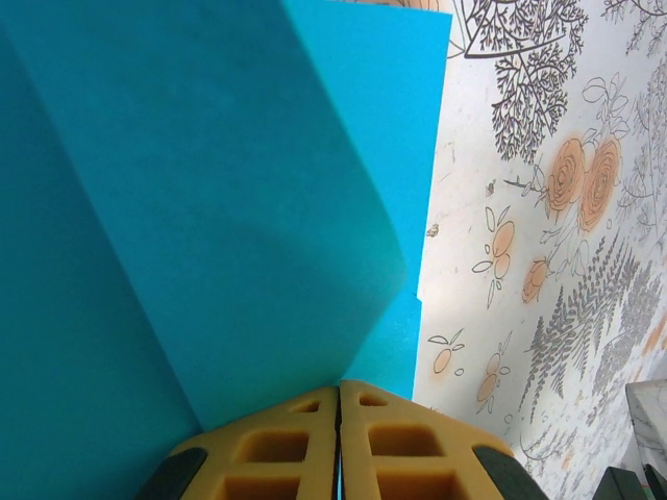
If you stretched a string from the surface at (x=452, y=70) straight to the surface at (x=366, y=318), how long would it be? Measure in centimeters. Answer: 5.8 cm
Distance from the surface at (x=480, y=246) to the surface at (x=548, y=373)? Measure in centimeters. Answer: 12.3 cm
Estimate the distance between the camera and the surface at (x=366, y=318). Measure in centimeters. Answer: 9.2 cm
